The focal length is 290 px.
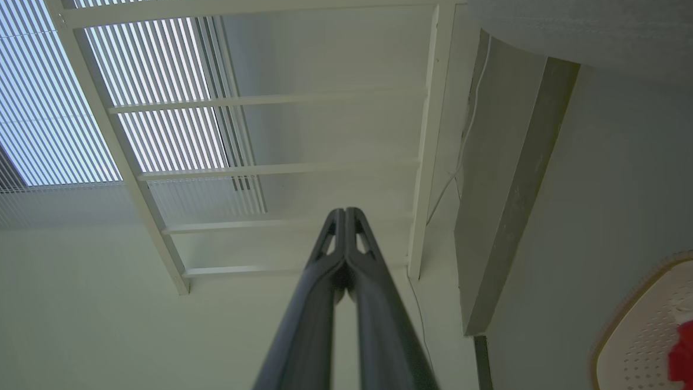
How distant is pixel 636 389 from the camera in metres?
0.380

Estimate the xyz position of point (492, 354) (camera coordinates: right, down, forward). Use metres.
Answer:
(0.486, 0.529, 0.959)

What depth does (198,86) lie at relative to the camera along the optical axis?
726mm

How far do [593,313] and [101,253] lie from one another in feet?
5.023

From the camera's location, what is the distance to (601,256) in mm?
537

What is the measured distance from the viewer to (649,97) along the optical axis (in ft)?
1.414

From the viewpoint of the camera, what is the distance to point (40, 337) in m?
0.961

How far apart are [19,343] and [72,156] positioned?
72.2 centimetres

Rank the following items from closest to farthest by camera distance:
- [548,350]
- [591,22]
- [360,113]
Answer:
[591,22], [548,350], [360,113]

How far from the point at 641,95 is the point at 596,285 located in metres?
0.347

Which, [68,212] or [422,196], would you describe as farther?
[68,212]

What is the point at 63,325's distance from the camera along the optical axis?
979 mm

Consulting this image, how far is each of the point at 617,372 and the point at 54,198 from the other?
1.750 metres

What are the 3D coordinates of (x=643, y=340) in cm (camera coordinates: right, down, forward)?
(39.3, 19.1, 37.0)

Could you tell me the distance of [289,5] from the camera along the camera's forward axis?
0.601 m

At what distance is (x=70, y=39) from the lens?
1.938 ft

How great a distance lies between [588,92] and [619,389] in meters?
0.494

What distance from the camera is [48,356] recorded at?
3.095 ft

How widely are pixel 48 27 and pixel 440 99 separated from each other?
115.8 centimetres

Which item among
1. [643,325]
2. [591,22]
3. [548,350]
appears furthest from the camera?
[548,350]

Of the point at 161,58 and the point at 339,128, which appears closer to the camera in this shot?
the point at 161,58

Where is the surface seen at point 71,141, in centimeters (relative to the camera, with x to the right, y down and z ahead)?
(-103.1, -20.1, 100.1)
